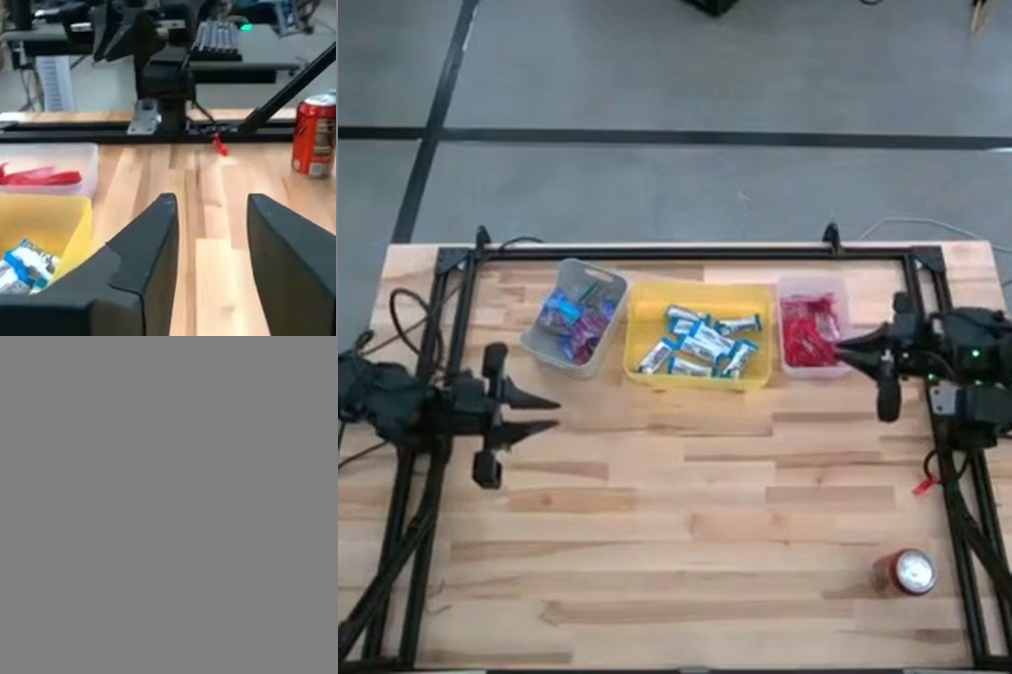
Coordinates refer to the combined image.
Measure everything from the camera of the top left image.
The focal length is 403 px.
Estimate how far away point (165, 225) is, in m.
0.085
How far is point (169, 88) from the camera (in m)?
0.711
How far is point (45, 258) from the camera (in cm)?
44.5
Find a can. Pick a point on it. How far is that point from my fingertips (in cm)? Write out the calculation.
Where the fingertips would meet: at (214, 210), depth ≈ 11.0 cm
Can: at (317, 136), depth ≈ 59.5 cm
Ahead = object depth − fingertip depth = 59.5 − 11.0 = 48.5 cm
Right of the fingertips ≈ 19.7 cm
Down from the fingertips ≈ -2.4 cm
Distance = √(ahead² + right² + down²) = √(48.5² + 19.7² + (-2.4)²) = 52.4 cm
